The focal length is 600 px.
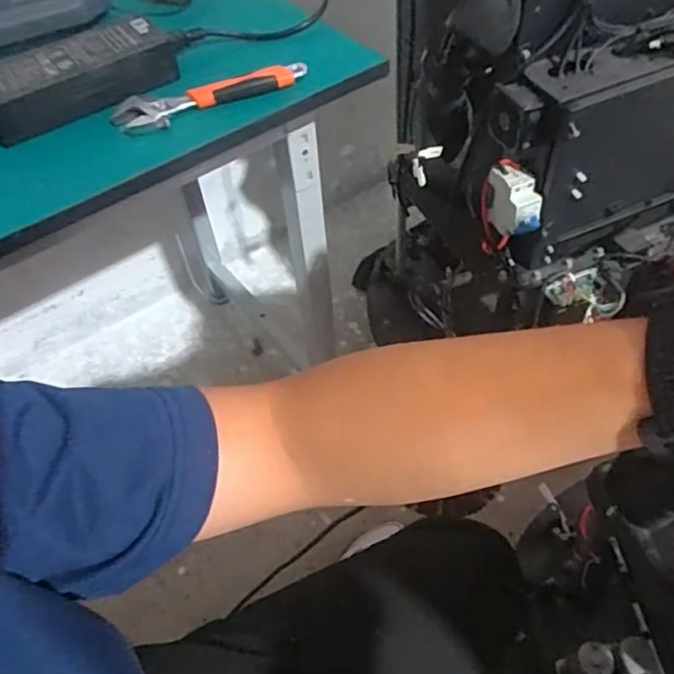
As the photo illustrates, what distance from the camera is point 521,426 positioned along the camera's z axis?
0.258 metres

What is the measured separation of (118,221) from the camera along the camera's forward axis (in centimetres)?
119.4

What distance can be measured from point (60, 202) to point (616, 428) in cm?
45.1

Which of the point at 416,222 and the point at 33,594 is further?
the point at 416,222

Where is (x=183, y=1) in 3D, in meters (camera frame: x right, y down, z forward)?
(-0.186, -0.407, 0.731)

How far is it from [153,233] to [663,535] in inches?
41.17

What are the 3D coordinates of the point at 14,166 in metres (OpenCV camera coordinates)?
(-0.290, -0.153, 0.542)

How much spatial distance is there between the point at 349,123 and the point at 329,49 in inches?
32.88

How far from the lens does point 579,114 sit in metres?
0.663

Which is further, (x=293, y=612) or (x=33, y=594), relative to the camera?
(x=293, y=612)

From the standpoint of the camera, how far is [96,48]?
580 millimetres

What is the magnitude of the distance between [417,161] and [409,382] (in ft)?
1.833

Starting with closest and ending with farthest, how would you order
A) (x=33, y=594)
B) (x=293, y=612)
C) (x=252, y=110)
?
(x=33, y=594) < (x=293, y=612) < (x=252, y=110)

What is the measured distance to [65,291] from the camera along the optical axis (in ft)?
4.160

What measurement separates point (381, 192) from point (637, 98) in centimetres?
95.0

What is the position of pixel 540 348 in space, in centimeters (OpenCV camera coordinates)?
(8.8, 0.5, 26.3)

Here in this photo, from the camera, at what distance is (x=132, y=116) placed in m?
0.562

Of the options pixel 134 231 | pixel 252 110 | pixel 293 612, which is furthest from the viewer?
pixel 134 231

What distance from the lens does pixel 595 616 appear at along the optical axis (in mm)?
784

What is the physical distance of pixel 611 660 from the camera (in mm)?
668

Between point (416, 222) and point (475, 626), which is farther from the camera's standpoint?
point (416, 222)

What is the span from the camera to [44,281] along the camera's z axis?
4.068ft

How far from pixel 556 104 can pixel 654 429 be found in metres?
0.544
